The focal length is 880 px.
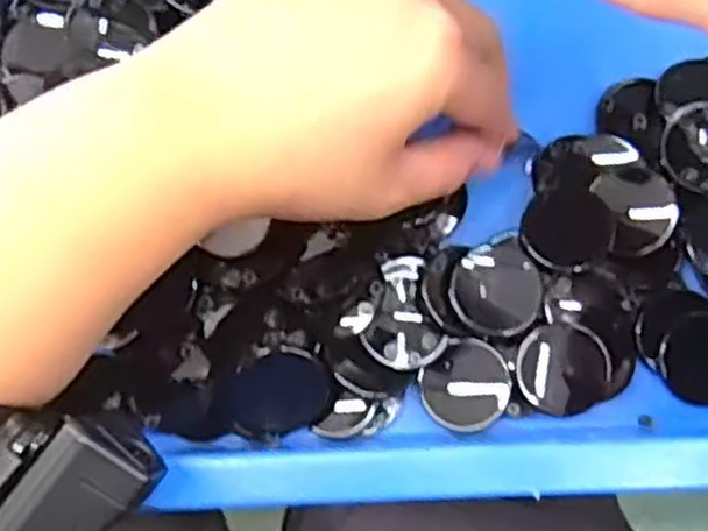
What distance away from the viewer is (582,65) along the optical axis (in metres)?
0.388

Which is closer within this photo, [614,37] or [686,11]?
[686,11]

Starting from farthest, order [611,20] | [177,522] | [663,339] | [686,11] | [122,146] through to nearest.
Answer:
[177,522]
[611,20]
[663,339]
[122,146]
[686,11]

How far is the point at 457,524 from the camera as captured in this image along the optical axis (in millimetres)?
475

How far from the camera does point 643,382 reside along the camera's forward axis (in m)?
0.360

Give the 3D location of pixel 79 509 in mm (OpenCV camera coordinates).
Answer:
(-81, 72, 264)

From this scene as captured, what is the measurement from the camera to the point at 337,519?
0.525 m

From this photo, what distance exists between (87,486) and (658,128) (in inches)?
10.46

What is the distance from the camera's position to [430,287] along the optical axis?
1.190 ft

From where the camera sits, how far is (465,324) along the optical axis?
36.0 cm

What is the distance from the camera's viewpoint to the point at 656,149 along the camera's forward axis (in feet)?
1.220

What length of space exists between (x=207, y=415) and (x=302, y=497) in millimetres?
79

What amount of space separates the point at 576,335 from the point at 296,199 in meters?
0.149

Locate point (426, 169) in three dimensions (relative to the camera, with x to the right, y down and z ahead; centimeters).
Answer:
(2.6, -3.5, 31.7)

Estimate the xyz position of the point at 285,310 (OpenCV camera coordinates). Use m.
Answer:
(-0.028, 0.018, 0.362)

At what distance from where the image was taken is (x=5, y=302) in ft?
0.831

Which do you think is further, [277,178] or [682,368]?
[682,368]

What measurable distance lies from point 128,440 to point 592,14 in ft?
0.890

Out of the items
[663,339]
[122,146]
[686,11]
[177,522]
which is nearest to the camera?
[686,11]

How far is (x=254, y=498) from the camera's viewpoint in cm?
29.6

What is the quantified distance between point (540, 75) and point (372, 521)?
0.882ft

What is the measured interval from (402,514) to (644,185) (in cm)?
23.5

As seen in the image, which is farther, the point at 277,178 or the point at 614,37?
the point at 614,37
